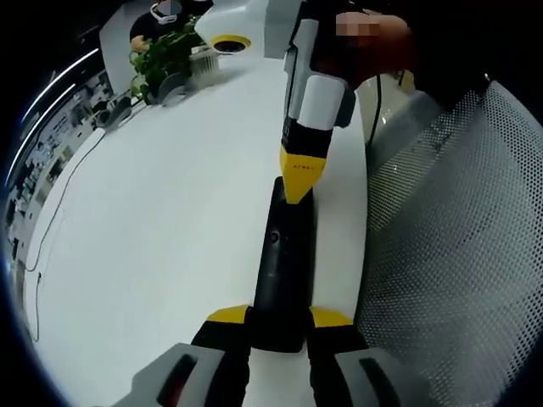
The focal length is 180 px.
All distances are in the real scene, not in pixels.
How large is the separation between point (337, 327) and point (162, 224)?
18.4 centimetres

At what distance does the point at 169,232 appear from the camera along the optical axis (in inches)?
6.16

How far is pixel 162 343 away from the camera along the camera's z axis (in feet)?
0.33

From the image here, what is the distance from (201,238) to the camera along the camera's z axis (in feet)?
0.51

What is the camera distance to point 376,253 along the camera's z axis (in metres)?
0.14

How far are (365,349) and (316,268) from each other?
85 mm

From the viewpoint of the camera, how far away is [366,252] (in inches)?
5.89

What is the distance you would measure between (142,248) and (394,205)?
25.9 cm

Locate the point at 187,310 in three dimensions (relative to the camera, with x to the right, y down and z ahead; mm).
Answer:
(-76, 78, 119)

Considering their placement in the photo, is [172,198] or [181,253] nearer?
[181,253]

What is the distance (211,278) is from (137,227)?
0.12 m

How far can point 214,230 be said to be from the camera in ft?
0.52

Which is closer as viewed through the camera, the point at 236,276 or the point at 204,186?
the point at 236,276

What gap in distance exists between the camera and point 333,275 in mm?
134

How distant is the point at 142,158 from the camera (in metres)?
0.23

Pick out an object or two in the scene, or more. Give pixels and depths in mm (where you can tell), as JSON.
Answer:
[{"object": "potted plant", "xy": [165, 55]}, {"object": "remote control", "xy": [282, 271], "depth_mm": 117}, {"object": "thin cable", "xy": [51, 225]}, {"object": "white table", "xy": [161, 220], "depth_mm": 164}]

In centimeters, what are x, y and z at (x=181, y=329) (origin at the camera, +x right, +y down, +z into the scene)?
(-8.1, 9.4, 11.0)

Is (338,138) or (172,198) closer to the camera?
(172,198)
